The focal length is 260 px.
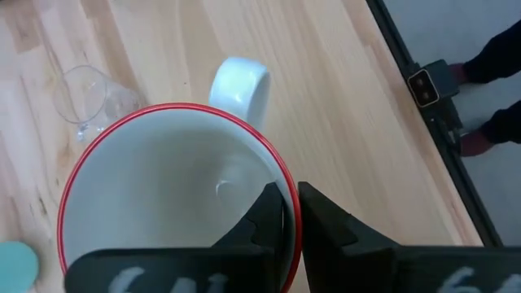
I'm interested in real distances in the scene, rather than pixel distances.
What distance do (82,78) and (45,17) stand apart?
0.128 metres

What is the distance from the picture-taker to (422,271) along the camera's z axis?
0.036 meters

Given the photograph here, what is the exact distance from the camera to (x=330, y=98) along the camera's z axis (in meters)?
0.226

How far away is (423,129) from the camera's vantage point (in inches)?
13.92

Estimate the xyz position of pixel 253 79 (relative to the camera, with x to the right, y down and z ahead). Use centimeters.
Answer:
(-0.4, -2.6, 9.8)

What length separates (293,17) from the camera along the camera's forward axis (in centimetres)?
23.4

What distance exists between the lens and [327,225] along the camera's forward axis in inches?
2.69

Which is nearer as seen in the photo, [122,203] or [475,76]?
[122,203]

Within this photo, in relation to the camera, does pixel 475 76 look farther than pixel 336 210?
Yes

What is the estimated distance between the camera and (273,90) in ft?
0.761

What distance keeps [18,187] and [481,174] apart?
1488 millimetres

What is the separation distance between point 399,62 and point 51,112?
541mm

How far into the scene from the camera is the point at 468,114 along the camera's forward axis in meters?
1.111

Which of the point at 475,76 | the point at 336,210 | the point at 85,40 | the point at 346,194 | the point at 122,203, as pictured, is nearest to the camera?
the point at 336,210

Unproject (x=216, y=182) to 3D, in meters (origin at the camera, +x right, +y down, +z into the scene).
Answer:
(-0.025, 0.018, 0.144)

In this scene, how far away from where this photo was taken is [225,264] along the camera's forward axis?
35 mm

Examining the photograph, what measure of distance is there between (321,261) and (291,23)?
0.715ft

